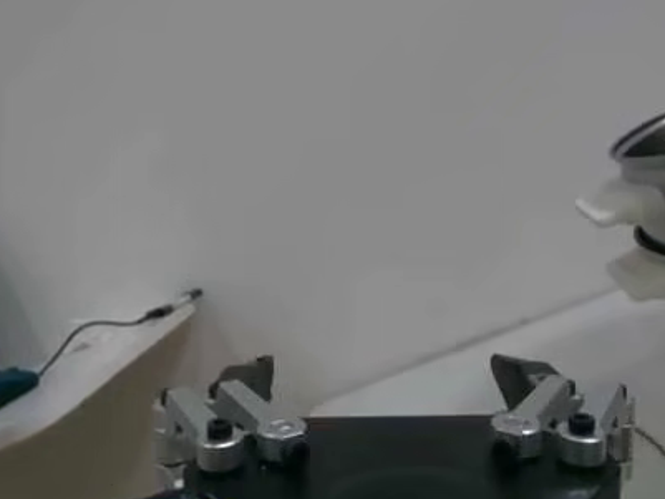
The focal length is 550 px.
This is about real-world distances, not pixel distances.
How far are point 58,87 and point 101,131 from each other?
3.33 inches

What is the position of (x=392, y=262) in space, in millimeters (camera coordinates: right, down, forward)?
(82, 18, 744)

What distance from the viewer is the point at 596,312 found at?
67.0cm

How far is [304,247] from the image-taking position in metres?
0.758

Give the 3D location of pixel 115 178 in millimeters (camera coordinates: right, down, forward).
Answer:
(-306, -101, 779)

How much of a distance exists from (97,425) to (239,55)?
0.602m

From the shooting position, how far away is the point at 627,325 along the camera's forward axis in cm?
60.5

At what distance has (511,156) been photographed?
691 mm

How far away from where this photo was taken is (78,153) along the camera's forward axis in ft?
2.559

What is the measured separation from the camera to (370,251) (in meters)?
0.745

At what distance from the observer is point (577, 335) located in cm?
63.7

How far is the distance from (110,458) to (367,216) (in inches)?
22.14

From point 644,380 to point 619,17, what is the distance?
16.99 inches

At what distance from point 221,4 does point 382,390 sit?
0.550 m

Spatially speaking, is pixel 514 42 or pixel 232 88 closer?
pixel 514 42

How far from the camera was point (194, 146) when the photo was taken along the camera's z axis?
0.751m

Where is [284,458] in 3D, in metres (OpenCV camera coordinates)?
(-0.014, 0.060, 0.159)

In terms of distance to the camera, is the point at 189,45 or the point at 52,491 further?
the point at 52,491

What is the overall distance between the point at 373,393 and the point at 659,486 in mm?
399

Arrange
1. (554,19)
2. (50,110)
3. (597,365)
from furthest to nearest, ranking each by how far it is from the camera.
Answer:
(50,110), (554,19), (597,365)

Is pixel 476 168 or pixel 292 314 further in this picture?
pixel 292 314

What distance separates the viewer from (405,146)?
70.8 centimetres

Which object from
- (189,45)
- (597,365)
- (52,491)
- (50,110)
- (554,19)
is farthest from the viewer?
(52,491)
